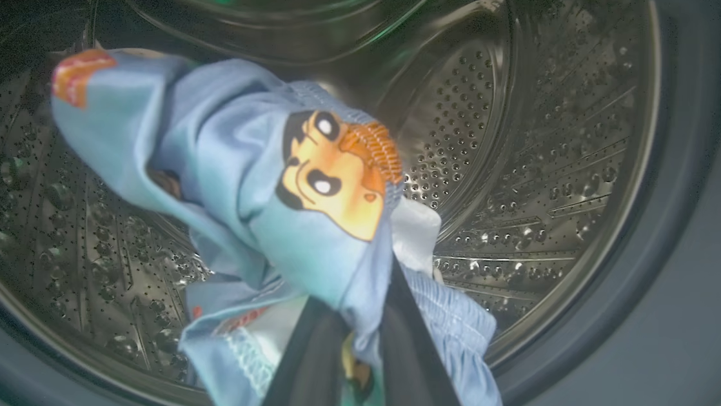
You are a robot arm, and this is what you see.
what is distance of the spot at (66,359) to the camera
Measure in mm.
166 millimetres
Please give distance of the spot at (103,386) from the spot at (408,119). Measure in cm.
36.8 centimetres
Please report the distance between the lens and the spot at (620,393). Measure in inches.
5.1 inches
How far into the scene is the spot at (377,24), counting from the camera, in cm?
34.9 centimetres
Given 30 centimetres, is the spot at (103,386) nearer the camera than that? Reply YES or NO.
YES
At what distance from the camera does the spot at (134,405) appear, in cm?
18.0 centimetres
